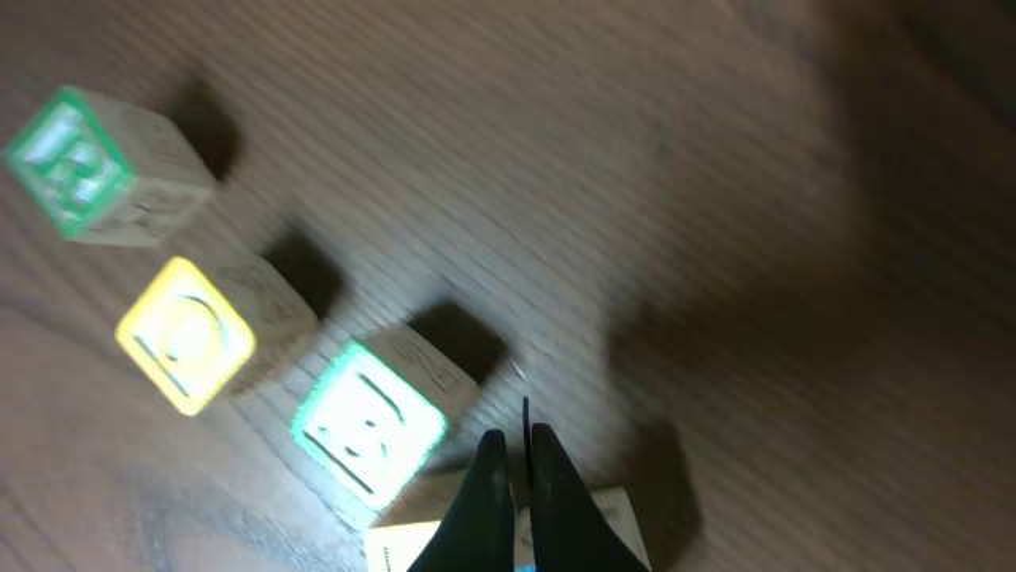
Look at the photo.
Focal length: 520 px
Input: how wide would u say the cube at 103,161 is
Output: 4.1 cm
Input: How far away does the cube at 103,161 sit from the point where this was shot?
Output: 12.8 cm
